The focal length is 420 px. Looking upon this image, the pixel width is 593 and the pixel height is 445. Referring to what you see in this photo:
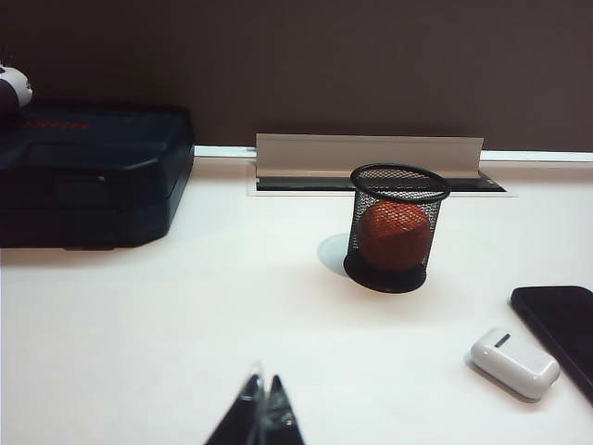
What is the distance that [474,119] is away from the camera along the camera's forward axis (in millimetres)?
702

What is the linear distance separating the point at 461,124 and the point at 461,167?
0.073 m

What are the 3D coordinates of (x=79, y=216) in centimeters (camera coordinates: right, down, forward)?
(-22.1, -0.7, 41.6)

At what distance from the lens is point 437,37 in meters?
0.633

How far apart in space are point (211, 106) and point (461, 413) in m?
0.536

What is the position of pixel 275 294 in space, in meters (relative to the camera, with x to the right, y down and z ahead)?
(-0.026, 0.065, 0.384)

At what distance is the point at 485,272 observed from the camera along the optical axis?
0.435 metres

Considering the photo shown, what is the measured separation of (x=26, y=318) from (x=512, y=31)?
71.8 centimetres

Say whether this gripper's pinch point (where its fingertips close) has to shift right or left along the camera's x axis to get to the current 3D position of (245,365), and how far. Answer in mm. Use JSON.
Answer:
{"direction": "left", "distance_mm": 34}

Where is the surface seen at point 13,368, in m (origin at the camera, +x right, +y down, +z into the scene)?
(-0.203, 0.101, 0.293)

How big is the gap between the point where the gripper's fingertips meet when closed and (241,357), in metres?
0.231

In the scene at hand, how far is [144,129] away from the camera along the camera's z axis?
508 mm

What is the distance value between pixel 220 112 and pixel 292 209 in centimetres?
22.2

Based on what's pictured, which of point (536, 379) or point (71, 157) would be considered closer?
point (536, 379)

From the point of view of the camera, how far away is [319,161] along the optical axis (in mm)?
669

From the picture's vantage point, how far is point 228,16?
1.929 ft

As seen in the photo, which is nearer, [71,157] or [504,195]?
[71,157]

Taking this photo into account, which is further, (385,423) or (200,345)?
(200,345)

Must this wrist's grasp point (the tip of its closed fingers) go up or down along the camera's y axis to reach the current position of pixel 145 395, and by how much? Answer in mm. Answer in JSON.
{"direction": "down", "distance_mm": 76}

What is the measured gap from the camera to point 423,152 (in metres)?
0.680

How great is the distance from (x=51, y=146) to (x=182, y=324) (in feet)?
0.807

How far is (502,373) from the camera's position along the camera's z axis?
0.296 meters

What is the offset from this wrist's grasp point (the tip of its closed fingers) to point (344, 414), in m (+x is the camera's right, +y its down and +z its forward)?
(0.035, 0.087, 0.180)

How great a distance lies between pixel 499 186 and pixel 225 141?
0.433 meters

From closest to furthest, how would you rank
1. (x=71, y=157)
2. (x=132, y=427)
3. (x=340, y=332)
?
(x=132, y=427), (x=340, y=332), (x=71, y=157)

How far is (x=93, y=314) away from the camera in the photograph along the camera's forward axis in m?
0.348

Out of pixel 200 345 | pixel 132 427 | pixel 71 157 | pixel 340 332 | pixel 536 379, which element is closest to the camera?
pixel 132 427
